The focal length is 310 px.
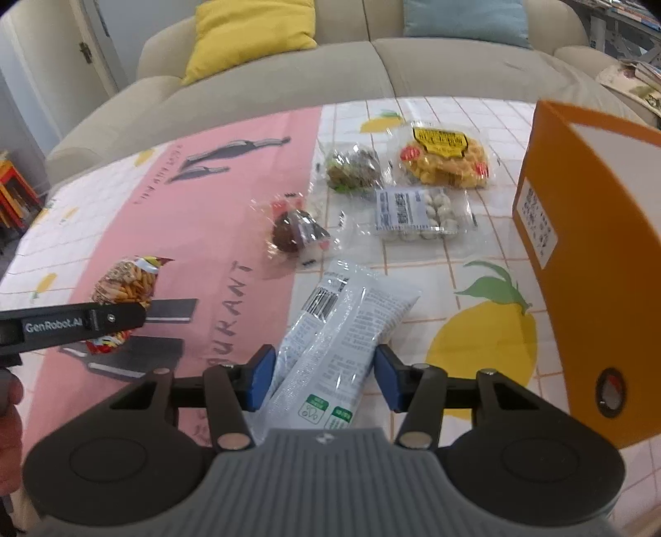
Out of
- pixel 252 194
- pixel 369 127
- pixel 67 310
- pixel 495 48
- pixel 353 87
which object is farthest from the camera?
pixel 495 48

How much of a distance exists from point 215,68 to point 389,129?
74.1cm

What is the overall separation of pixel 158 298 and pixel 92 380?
10.4cm

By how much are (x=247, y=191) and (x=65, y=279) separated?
288mm

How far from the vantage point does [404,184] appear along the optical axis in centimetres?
28.7

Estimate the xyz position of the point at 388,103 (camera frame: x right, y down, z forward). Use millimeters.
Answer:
(97, -277, 428)

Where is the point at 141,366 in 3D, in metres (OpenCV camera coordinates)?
(-0.150, 0.071, 0.213)

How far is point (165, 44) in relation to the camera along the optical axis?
0.885 meters

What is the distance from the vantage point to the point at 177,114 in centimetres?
61.1

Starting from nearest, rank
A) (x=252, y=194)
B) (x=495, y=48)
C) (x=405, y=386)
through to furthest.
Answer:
1. (x=405, y=386)
2. (x=252, y=194)
3. (x=495, y=48)

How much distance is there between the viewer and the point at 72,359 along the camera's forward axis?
22.7cm

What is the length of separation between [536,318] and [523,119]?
359 mm

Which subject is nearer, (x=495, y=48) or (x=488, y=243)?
(x=488, y=243)

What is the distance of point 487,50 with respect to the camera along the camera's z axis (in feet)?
1.921

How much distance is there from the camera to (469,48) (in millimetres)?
604

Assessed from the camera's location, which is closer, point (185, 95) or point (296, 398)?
point (296, 398)

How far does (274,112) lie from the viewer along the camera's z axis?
48.5 cm

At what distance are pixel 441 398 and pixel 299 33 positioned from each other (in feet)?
3.277

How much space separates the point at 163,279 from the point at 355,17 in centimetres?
111.1

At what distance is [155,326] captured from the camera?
0.237 metres

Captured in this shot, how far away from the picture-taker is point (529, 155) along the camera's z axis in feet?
0.616

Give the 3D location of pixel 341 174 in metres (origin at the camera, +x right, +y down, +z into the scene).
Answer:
(0.013, -0.096, 0.272)

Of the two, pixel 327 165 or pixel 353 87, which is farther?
pixel 353 87
